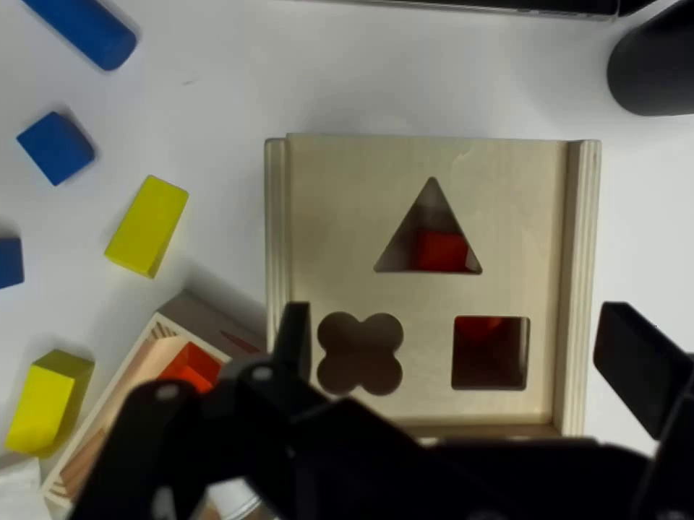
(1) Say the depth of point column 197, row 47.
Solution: 34.3 cm
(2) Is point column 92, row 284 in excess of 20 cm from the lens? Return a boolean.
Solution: true
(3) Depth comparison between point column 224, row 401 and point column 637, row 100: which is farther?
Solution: point column 637, row 100
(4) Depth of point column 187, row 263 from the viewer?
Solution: 36.2 cm
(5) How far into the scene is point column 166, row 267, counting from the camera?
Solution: 36.2 cm
